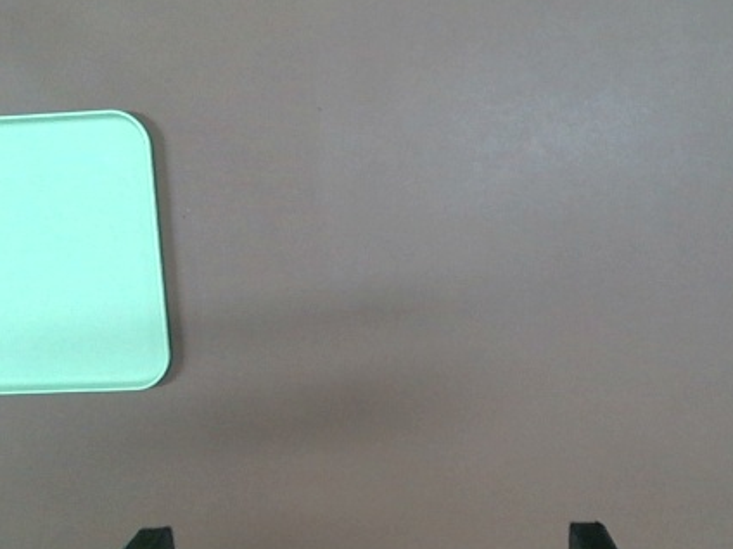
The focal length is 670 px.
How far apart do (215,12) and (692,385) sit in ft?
1.83

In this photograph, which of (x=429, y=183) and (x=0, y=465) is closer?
(x=429, y=183)

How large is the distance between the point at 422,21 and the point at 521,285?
25.4 centimetres

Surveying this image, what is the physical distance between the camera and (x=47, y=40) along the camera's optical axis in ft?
2.11

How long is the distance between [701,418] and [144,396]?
536 mm

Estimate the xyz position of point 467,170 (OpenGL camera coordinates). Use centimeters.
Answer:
(9.3, 9.5, -60.6)

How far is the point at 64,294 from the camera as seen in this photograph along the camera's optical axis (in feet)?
2.18

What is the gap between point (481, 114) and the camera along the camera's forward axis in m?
0.60

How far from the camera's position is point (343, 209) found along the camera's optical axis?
0.62 m

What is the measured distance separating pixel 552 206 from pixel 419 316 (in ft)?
0.52

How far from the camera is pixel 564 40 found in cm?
58.3

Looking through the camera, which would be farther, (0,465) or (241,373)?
(0,465)

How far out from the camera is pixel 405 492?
25.50 inches

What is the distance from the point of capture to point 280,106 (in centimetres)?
62.2

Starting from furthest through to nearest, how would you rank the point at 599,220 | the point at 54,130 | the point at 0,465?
the point at 0,465
the point at 54,130
the point at 599,220

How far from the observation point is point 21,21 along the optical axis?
2.115 ft

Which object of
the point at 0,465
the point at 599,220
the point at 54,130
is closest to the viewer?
the point at 599,220

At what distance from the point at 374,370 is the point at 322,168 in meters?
0.20

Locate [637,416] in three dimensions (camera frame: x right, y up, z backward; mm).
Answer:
(256, -135, -610)

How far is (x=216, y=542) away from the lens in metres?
0.68

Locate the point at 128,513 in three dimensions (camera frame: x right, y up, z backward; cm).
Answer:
(-23.9, -24.3, -68.7)

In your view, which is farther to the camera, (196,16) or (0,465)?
(0,465)

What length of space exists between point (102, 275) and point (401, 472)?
0.34 meters
